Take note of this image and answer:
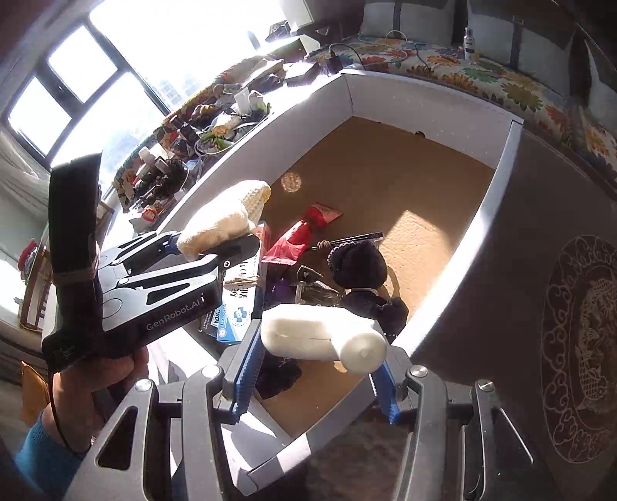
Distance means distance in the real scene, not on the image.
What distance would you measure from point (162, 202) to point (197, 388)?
0.59 meters

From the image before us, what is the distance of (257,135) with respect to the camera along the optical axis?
28.5 centimetres

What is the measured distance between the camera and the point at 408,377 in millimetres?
73

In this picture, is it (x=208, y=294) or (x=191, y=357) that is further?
(x=191, y=357)

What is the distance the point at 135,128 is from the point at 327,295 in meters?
3.21

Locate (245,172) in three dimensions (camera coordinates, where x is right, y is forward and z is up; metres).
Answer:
(-0.096, 0.310, 0.131)

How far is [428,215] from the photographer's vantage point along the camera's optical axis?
0.852 feet

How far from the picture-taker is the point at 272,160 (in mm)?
332

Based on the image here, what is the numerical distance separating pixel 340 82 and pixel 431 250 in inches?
12.36

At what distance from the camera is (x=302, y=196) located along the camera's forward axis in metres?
0.33

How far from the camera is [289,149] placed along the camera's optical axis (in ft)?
1.12

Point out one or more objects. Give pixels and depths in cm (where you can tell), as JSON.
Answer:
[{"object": "carved medallion", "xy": [586, 347]}, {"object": "dark doll", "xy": [358, 266], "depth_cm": 21.8}, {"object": "red packet", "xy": [298, 239], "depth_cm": 25.6}, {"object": "white bottle", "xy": [320, 337]}, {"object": "box", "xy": [478, 216], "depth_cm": 14.5}]

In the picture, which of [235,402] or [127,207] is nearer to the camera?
[235,402]

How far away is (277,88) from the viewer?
72.2cm

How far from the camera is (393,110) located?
31.3cm

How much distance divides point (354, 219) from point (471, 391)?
0.25 meters

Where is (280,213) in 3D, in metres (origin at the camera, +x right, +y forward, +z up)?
(-0.045, 0.330, 0.073)

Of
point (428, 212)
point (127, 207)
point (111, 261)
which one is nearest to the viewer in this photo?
point (111, 261)
